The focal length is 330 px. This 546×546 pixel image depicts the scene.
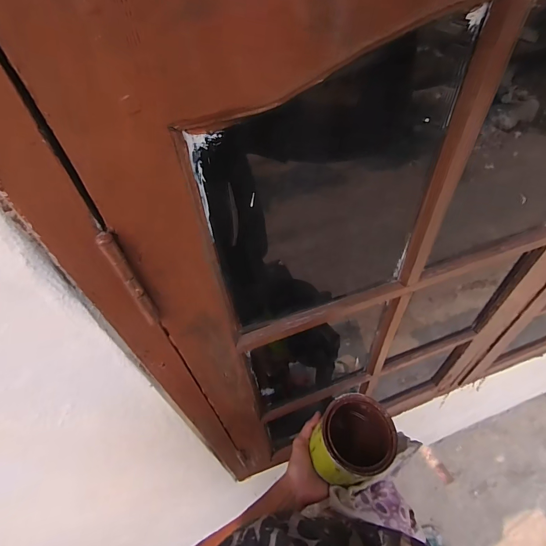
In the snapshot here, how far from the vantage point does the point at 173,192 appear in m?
0.228

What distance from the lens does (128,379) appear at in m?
0.376

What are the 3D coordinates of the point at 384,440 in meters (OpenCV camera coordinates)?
(0.157, 0.235, 0.471)

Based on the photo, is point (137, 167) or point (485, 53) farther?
point (485, 53)

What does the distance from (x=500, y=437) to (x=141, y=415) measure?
1903 mm

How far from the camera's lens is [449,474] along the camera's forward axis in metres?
1.756

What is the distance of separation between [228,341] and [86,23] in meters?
0.314

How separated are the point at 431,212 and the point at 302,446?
1.359ft

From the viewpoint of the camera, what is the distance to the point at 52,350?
0.302 m

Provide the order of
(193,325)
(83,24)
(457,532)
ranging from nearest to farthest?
1. (83,24)
2. (193,325)
3. (457,532)

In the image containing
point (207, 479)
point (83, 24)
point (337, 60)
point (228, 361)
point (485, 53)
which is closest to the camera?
point (83, 24)

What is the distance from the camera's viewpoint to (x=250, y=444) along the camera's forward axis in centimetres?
71.5

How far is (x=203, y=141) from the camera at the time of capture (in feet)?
0.737

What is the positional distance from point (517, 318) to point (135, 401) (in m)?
0.781

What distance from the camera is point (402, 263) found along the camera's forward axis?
1.388ft

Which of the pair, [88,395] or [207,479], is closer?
[88,395]

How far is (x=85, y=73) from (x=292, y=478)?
56.1 centimetres

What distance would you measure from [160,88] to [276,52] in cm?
6.8

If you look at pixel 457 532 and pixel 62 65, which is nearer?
pixel 62 65

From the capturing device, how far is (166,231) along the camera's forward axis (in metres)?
0.251

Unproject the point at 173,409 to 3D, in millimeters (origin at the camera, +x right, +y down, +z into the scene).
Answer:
(-139, 191, 469)

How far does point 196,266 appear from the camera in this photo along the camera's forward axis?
0.287m

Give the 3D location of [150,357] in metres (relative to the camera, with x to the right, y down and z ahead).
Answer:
(-0.133, 0.092, 0.361)
